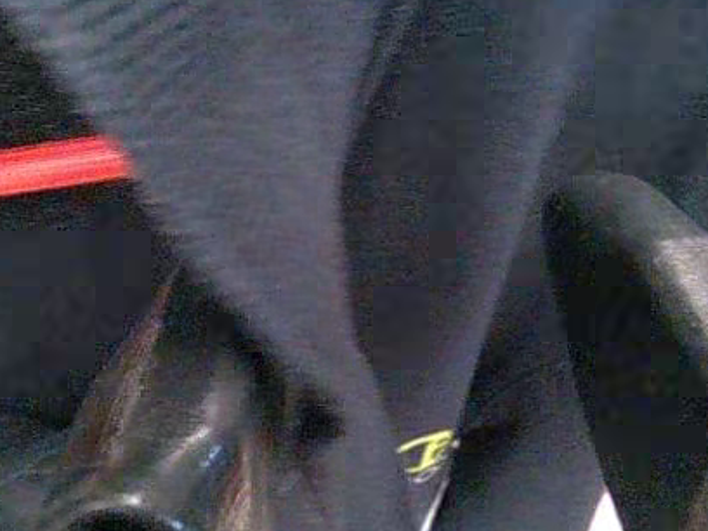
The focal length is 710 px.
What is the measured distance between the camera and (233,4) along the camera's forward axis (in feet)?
0.203

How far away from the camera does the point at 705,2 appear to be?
10.7 centimetres

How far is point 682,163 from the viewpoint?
0.124m

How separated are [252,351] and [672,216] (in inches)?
1.90

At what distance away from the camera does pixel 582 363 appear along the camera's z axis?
0.283 ft

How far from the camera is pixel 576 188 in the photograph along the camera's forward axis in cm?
9.1

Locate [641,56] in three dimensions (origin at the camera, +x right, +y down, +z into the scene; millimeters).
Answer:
(45, -33, 111)

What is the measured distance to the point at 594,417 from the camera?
0.083 m

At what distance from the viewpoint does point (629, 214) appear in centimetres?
8.1

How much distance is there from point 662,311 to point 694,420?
0.010 meters

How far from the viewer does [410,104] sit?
105 mm

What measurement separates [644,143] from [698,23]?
0.069ft

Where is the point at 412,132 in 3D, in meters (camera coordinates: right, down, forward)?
(0.009, -0.020, 0.108)

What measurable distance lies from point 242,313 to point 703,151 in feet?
0.313

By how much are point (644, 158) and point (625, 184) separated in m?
0.041

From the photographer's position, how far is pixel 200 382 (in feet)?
0.198

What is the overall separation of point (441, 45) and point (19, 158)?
67mm

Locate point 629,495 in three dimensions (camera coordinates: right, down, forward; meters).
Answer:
(0.028, 0.024, 0.074)
